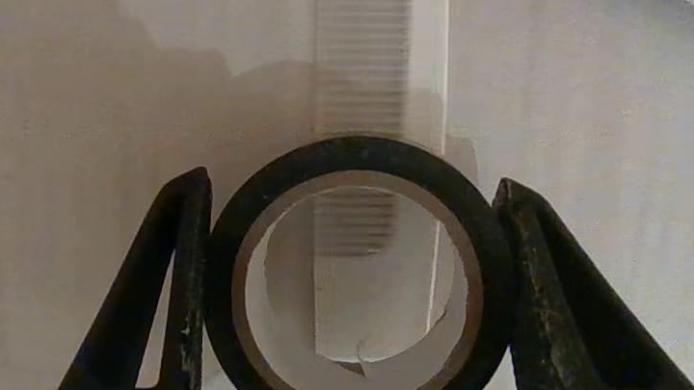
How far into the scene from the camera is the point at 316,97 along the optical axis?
0.13 metres

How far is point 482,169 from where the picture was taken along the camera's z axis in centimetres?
13.9

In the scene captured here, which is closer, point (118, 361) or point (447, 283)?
point (118, 361)

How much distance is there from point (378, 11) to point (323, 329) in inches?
2.77

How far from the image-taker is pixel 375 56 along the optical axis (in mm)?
132

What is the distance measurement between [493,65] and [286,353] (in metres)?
0.07

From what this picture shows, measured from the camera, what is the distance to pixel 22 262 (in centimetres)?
13.1

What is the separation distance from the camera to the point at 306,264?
13.7cm

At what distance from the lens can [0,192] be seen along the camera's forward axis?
0.13m

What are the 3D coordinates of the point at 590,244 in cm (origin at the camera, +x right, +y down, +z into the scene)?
(5.5, 1.1, 14.4)

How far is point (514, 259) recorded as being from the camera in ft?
0.32

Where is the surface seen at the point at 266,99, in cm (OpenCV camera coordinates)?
(-1.7, -2.0, 13.2)

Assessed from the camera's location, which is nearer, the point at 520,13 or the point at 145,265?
the point at 145,265

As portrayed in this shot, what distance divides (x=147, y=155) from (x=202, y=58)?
0.93 inches

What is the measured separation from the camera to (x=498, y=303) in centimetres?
9.6

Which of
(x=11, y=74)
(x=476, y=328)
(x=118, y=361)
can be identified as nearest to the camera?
(x=118, y=361)

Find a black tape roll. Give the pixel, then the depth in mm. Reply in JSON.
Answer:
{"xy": [356, 154], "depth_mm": 98}

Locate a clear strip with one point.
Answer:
(365, 22)

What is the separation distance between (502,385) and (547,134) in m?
0.06
